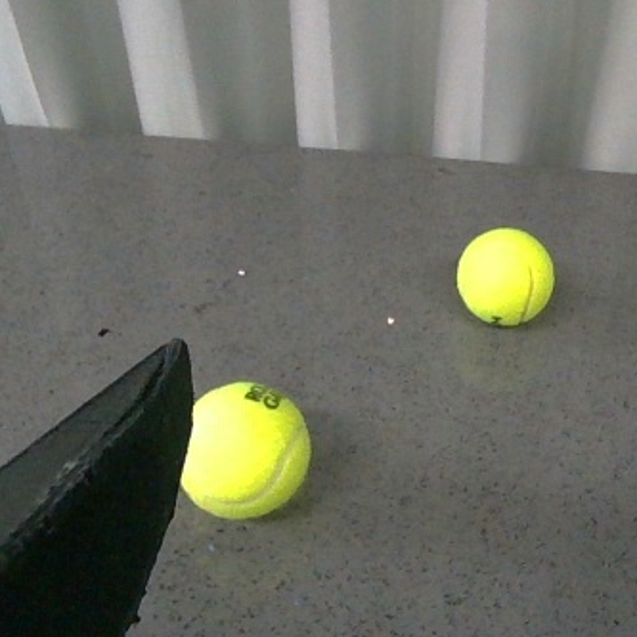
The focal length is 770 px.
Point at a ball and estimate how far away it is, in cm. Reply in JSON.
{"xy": [247, 452], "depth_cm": 36.1}
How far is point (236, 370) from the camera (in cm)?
47.9
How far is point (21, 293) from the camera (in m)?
0.530
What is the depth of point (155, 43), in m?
0.693
